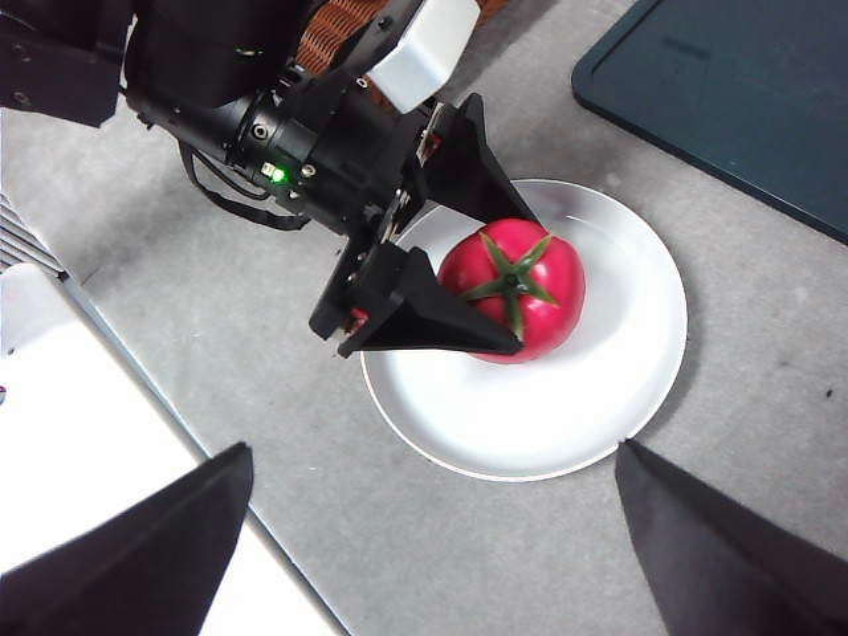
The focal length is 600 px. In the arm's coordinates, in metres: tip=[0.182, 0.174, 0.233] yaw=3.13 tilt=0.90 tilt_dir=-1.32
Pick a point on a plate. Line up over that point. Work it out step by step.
Plate: at (549, 416)
Spot straight below the gripper: (562, 564)
Error right in the image ≈ 0.001 m
Error up in the image ≈ 0.074 m
Image right, in the arm's axes = (cos(yaw), sin(yaw)) = (cos(3.13), sin(3.13)) = (-1.000, 0.012)
Image up, in the arm's axes = (-sin(yaw), cos(yaw)) = (-0.012, -1.000)
Move = error right × image right + error up × image up = 0.001 × (-1.000, 0.012) + 0.074 × (-0.012, -1.000) = (-0.002, -0.074) m
Target = tip + move = (0.182, 0.174) + (-0.002, -0.074) = (0.180, 0.100) m
Length of the move = √((-0.002)² + (-0.074)²) = 0.074 m
Lined up to begin with (within 0.02 m)? 0.074 ≥ 0.02, so no
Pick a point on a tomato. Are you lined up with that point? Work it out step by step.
Tomato: at (513, 270)
Spot straight below the gripper: (562, 564)
Error right in the image ≈ 0.000 m
Error up in the image ≈ 0.122 m
Image right, in the arm's axes = (cos(yaw), sin(yaw)) = (cos(3.13), sin(3.13)) = (-1.000, 0.012)
Image up, in the arm's axes = (-sin(yaw), cos(yaw)) = (-0.012, -1.000)
Move = error right × image right + error up × image up = 0.000 × (-1.000, 0.012) + 0.122 × (-0.012, -1.000) = (-0.001, -0.122) m
Target = tip + move = (0.182, 0.174) + (-0.001, -0.122) = (0.181, 0.052) m
Length of the move = √((-0.001)² + (-0.122)²) = 0.122 m
Lined up (within 0.02 m)? 0.122 ≥ 0.02, so no
